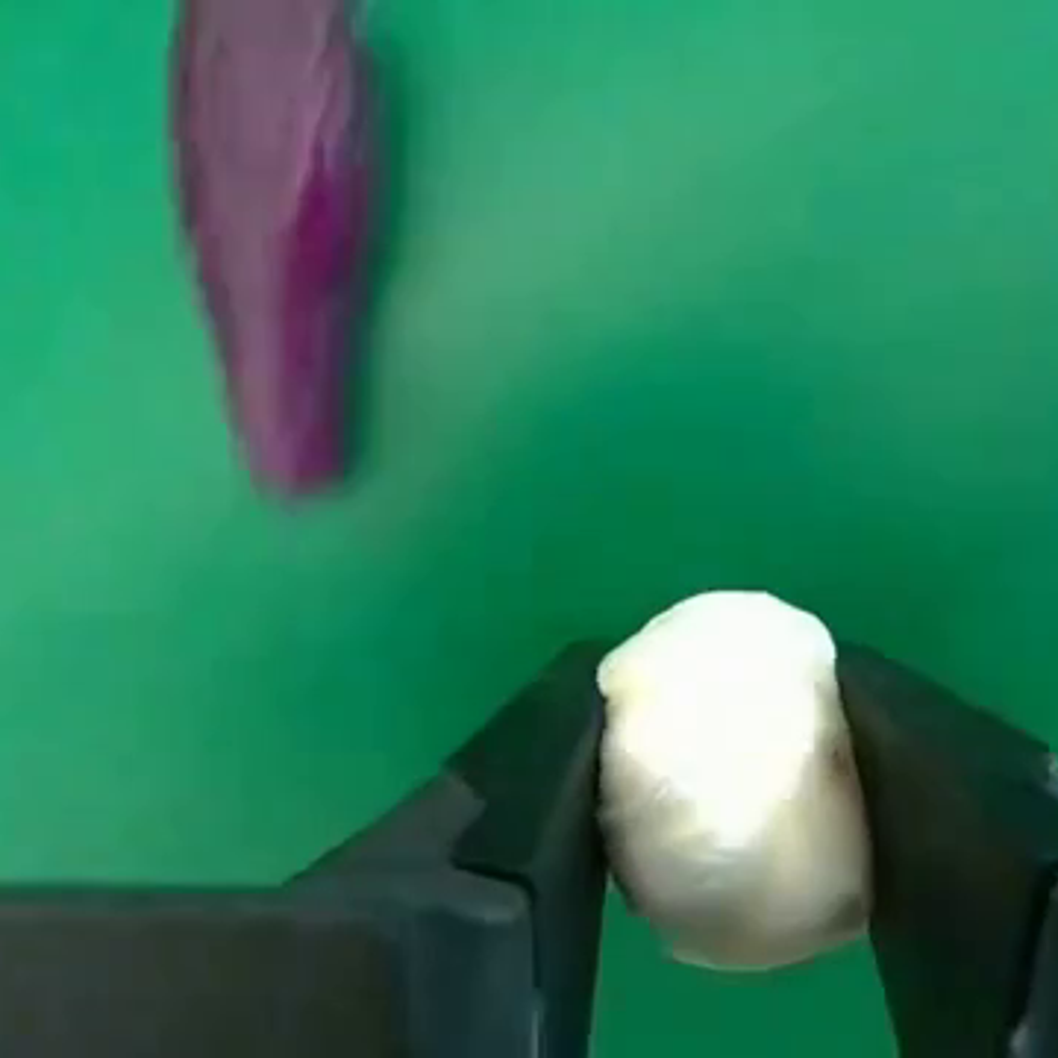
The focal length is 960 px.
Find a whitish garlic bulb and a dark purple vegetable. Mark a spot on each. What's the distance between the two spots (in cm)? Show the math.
Whitish garlic bulb: at (733, 780), depth ~ 8.7 cm
Dark purple vegetable: at (274, 239), depth ~ 10.3 cm
Gap in the image plane ~ 7.2 cm
Depth gap = 10.3 - 8.7 = 1.6 cm
Straight-line distance = sqrt(gap in the image plane**2 + depth gap**2) = sqrt(7.2**2 + 1.6**2) = 7.4 cm
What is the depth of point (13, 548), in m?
0.122
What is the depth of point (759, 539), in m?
0.125
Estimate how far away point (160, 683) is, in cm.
12.4
